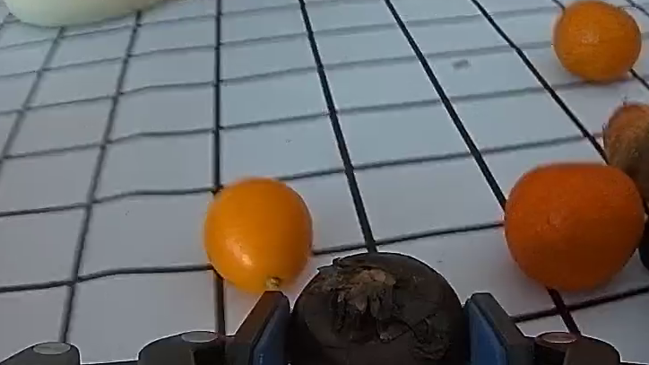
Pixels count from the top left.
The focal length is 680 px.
Input: What should the robot do to move the dark fruit at (376, 339) to where the small orange at (575, 221) is? Give the distances along the camera's left/right, up/down and forward/back. (Unit: cm) Count right and up and forward as positive.
Output: 5.3, 1.9, 4.2
Input: I'm curious, is the small orange at (575, 221) narrower than 9.7 centimeters? Write 1 for yes and 0 for no.
Output: 1
